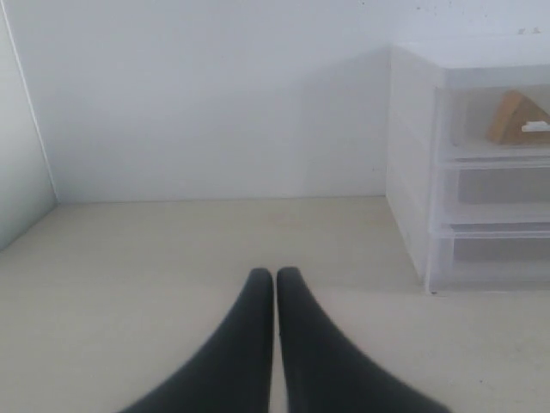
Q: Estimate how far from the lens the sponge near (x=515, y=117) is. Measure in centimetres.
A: 40.5cm, roughly.
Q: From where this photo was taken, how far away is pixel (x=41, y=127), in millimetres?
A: About 686mm.
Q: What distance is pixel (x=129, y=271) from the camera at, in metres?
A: Looks like 0.527m.
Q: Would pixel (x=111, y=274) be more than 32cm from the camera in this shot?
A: yes
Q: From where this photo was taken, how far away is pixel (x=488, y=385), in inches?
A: About 13.7in from the camera.
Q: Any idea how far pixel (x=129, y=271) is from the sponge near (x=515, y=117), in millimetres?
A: I'd say 458mm.
